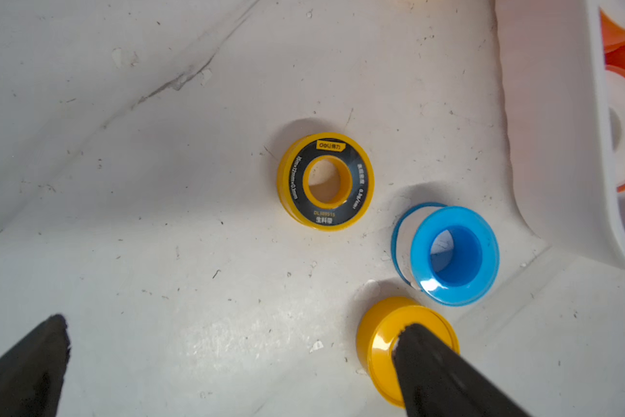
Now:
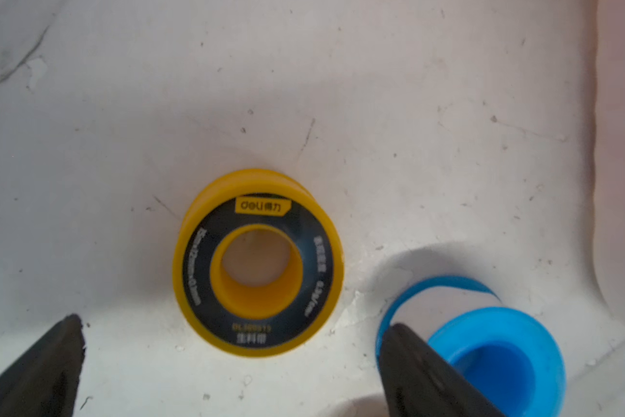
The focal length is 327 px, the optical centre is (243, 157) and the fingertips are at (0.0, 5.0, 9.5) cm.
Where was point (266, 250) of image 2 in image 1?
[327, 180]
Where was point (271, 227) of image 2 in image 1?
[335, 157]
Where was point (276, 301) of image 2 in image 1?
[337, 201]
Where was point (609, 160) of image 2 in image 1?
[513, 135]
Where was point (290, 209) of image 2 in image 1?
[345, 148]
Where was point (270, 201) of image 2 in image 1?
[334, 143]
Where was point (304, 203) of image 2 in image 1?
[352, 145]
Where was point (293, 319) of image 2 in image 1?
[347, 210]
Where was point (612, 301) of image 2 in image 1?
[531, 223]
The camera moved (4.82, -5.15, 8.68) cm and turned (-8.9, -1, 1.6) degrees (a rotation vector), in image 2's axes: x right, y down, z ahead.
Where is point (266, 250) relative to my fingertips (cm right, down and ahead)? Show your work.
Same point in image 1: (327, 180)
Lens distortion: small
Corrected for the turn = (327, 180) rotated by (8.9, 1, -1.6) degrees = (333, 127)
Shift in y = 127 - 250 = -123 px
Pixels from centre = 127 - 157 = -30 px
Depth = (focal length × move down - pixels from centre × move ahead) / shift = (327 × (-5.15) - (-30) × 8.68) / (-123) = (-1684.05 - (-260.4)) / (-123) = -1423.65 / (-123) = 11.6 cm
Right of the camera ≈ 0.8 cm
Down from the camera ≈ 3.1 cm
Offset = (right, down, depth) - fingertips = (0.8, 3.1, 11.6) - (0.0, 5.0, 9.5) = (0.8, -1.9, 2.1) cm
If I closed now, would that point be between the fingertips? no
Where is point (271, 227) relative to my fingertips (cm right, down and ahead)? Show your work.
Same point in image 1: (335, 157)
Lens distortion: small
Corrected for the turn = (335, 157) rotated by (8.9, 1, -1.6) degrees = (342, 103)
Shift in y = 103 - 227 = -124 px
Pixels from centre = 103 - 157 = -54 px
Depth = (focal length × move down - pixels from centre × move ahead) / shift = (327 × (-5.15) - (-54) × 8.68) / (-124) = (-1684.05 - (-468.72)) / (-124) = -1215.33 / (-124) = 9.8 cm
Right of the camera = (x - centre x) × depth / focal length = (271 - 243) × 9.8 / 327 = 0.8 cm
Down from the camera = (y - centre y) × depth / focal length = (227 - 157) × 9.8 / 327 = 2.1 cm
Offset = (right, down, depth) - fingertips = (0.8, 2.1, 9.8) - (0.0, 5.0, 9.5) = (0.8, -2.9, 0.3) cm
If I closed now, would that point be between the fingertips? no
